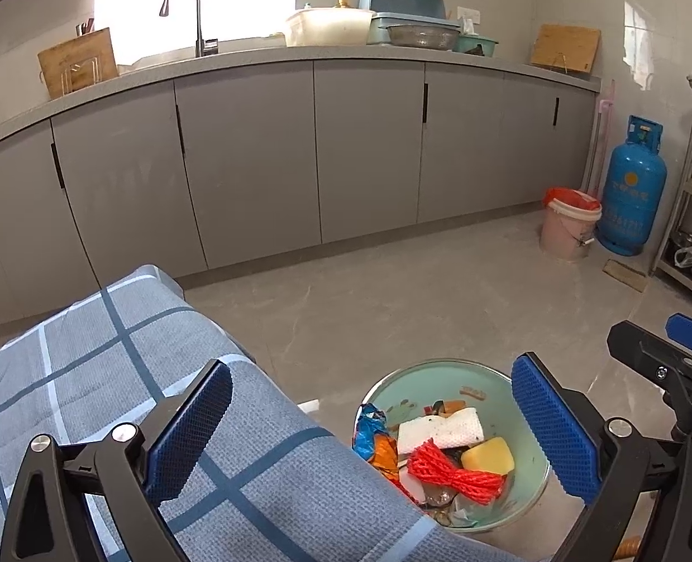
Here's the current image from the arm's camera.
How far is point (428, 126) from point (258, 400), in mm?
1174 mm
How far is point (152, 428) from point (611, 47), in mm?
2230 mm
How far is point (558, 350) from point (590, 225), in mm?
614 mm
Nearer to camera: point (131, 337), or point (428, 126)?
Point (131, 337)
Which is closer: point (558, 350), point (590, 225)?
Point (558, 350)
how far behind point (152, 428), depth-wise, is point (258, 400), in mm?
181 mm
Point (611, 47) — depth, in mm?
1119 mm
